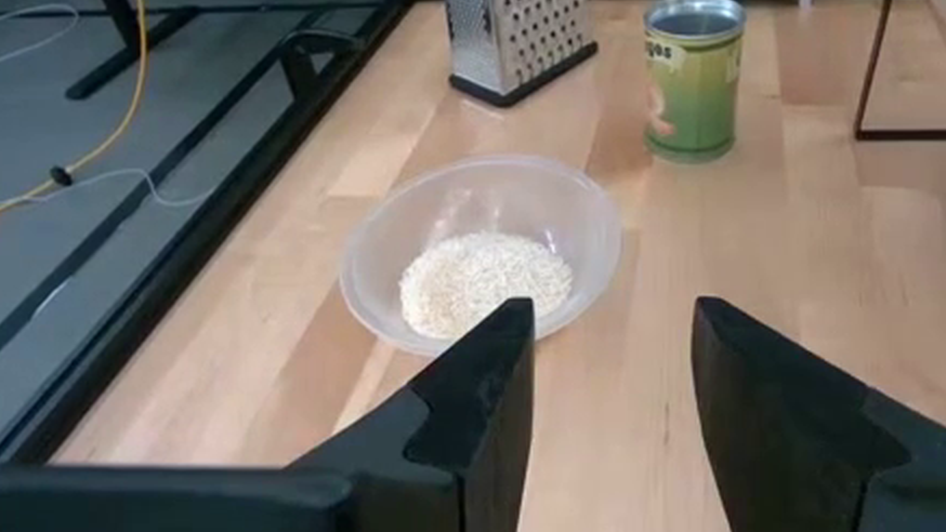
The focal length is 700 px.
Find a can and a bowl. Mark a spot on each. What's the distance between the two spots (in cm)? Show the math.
Can: pixel (695, 22), depth ≈ 48.2 cm
Bowl: pixel (522, 195), depth ≈ 45.1 cm
Offset in the image plane ≈ 16.8 cm
Depth offset = 48.2 − 45.1 = 3.1 cm
Total distance = √(offset in the image plane² + depth offset²) = √(16.8² + 3.1²) = 17.1 cm
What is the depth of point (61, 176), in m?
2.191
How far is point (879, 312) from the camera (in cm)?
38.3
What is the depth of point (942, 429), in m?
0.066
